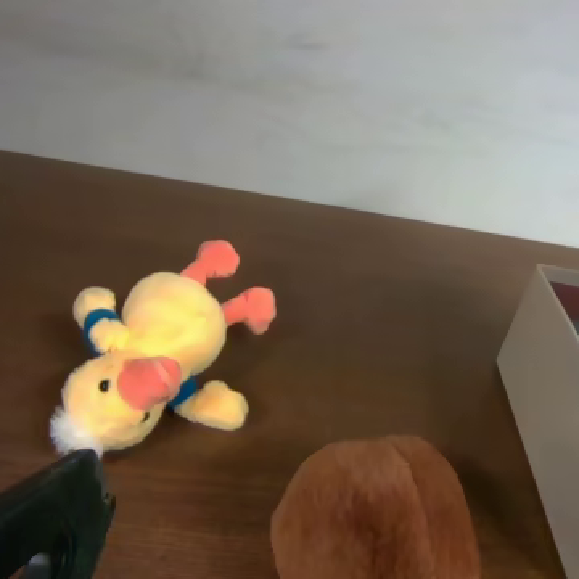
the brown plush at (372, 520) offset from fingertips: Right by 4 millimeters, then down by 85 millimeters, then forward by 62 millimeters.
